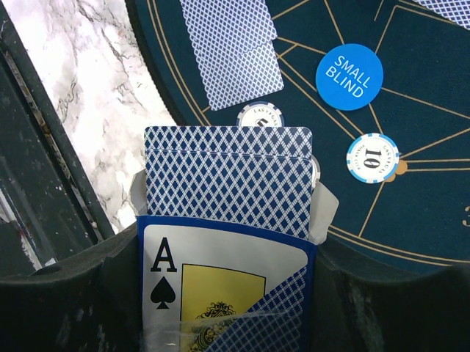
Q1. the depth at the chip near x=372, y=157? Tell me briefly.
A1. The chip near x=372, y=157 lies at roughly 0.228 metres from the camera.

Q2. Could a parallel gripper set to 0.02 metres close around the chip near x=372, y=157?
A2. no

